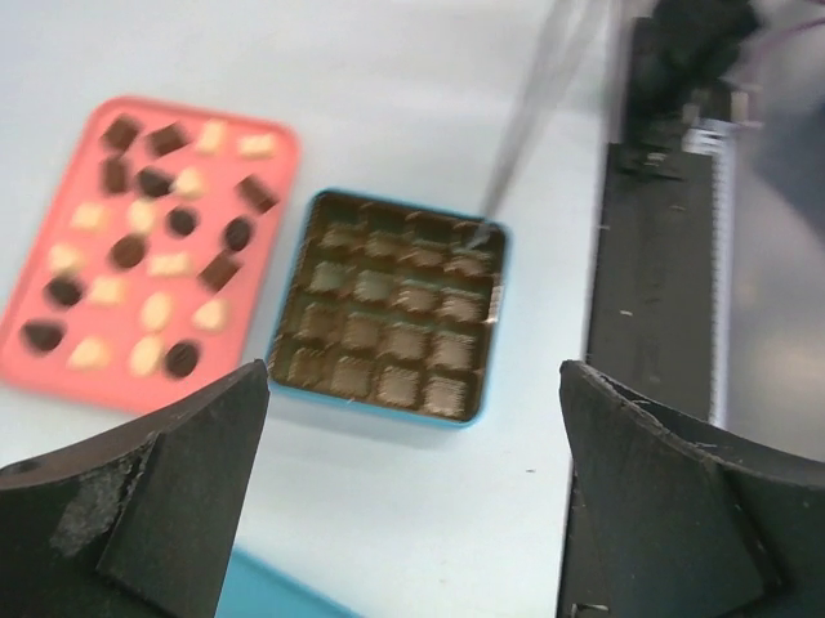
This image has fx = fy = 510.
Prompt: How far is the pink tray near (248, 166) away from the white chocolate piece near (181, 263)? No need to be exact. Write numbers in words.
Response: one hundred nineteen millimetres

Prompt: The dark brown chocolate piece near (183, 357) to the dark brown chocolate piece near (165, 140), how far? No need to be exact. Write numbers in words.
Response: two hundred twenty-six millimetres

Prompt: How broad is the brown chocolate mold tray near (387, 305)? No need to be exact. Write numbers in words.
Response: one hundred seventy-nine millimetres

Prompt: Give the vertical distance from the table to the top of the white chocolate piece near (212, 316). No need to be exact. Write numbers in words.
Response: sixteen millimetres

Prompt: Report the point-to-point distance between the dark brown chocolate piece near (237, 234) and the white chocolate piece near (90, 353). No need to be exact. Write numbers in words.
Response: one hundred sixty-eight millimetres

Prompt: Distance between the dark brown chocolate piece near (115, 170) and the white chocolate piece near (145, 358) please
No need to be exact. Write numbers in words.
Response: one hundred ninety-seven millimetres

